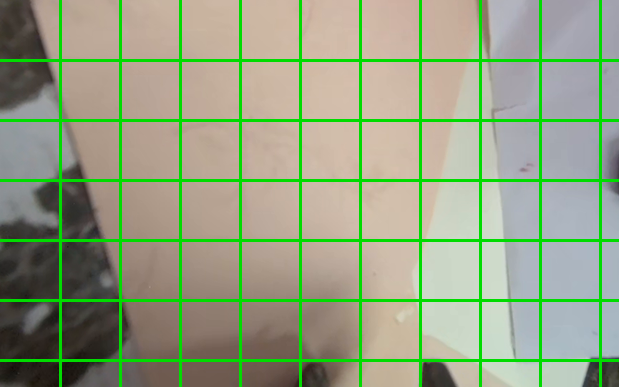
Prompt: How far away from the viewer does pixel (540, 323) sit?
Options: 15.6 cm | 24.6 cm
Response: 15.6 cm

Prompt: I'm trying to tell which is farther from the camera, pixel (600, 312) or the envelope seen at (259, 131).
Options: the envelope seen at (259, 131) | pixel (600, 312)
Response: pixel (600, 312)

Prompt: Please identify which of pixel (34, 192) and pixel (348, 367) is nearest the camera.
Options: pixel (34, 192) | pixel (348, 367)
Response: pixel (34, 192)

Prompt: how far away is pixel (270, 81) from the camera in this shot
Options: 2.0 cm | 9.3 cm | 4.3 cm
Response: 9.3 cm

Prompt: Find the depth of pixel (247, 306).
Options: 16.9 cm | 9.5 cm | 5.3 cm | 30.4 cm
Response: 9.5 cm

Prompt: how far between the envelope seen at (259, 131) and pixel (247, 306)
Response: 3.0 cm

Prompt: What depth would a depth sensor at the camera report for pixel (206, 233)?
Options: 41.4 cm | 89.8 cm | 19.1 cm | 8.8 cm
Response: 8.8 cm

